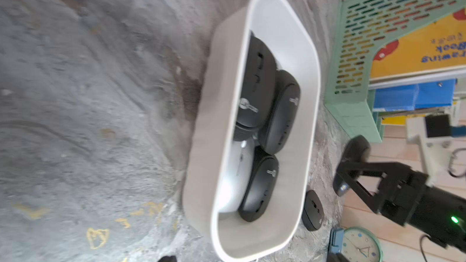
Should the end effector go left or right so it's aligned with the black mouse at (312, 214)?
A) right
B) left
A
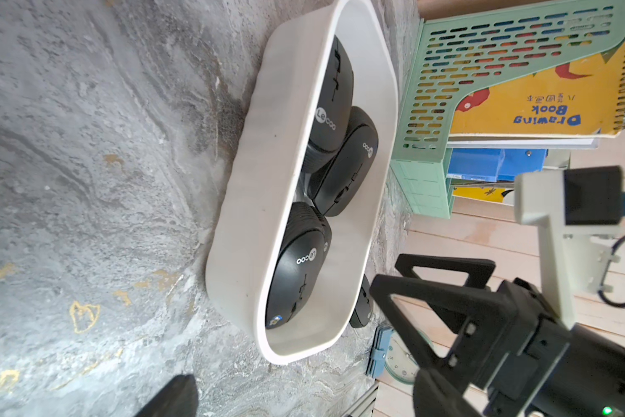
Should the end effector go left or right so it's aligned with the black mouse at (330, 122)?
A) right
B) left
A
